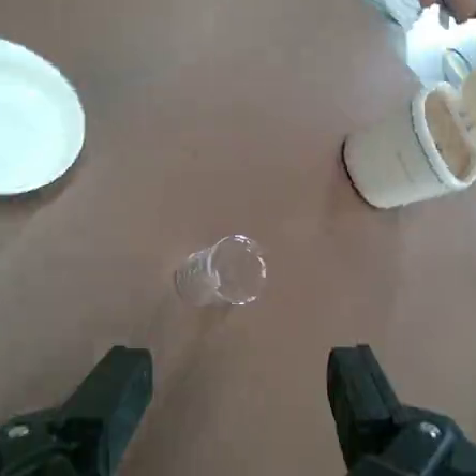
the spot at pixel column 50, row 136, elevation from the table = 1.0 inches
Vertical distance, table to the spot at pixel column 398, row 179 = 2.9 inches
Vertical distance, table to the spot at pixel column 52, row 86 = 1.6 inches
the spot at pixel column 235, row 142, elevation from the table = 0.0 inches
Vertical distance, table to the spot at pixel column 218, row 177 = 0.0 inches
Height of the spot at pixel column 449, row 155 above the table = 4.1 inches
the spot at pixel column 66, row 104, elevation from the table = 1.6 inches
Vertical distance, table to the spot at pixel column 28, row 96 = 0.9 inches
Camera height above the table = 14.5 inches
